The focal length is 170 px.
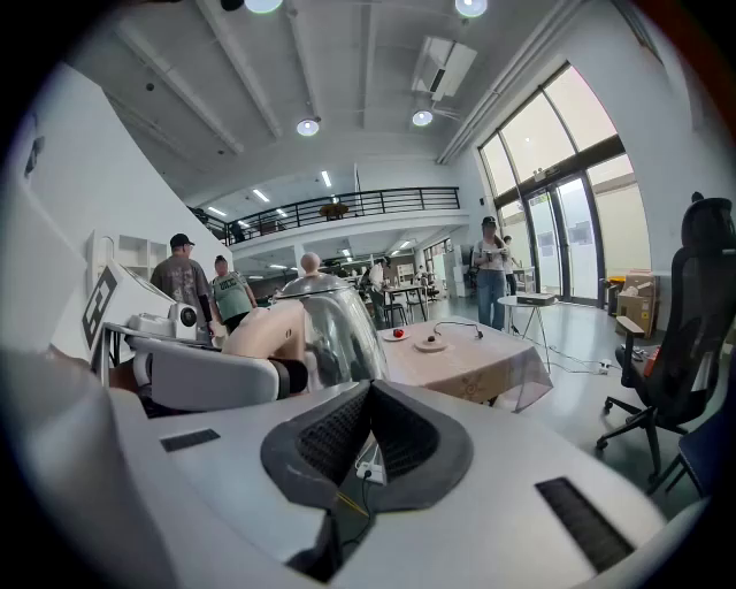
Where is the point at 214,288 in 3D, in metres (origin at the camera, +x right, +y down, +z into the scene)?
(-2.350, -0.111, 2.089)

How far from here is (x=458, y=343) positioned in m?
0.715

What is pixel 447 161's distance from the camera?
15.860ft

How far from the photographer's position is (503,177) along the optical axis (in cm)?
338.7

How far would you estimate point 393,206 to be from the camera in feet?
16.156

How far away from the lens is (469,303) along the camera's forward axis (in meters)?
4.418

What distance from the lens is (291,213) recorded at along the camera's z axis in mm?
5028

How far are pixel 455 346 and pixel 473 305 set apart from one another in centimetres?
413.7

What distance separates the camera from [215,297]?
2.074 metres

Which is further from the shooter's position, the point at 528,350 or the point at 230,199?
the point at 230,199

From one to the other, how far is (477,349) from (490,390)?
0.174 metres

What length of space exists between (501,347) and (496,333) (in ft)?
0.542

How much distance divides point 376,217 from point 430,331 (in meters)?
4.439

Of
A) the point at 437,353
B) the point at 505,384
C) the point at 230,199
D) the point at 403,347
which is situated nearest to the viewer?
the point at 505,384

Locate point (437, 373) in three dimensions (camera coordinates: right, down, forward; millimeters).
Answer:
(221, 260, 534)

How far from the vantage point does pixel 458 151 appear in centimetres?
422.0

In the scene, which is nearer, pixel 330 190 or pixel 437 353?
pixel 437 353

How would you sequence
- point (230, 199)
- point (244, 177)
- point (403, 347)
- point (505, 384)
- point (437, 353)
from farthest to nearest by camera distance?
1. point (230, 199)
2. point (244, 177)
3. point (403, 347)
4. point (437, 353)
5. point (505, 384)

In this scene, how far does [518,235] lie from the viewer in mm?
3473

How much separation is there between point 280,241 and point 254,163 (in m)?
3.122

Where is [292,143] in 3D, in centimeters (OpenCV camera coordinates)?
(-258.3, -501.2, 434.5)

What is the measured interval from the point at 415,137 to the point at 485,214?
359.7 centimetres

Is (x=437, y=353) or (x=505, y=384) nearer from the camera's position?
(x=505, y=384)
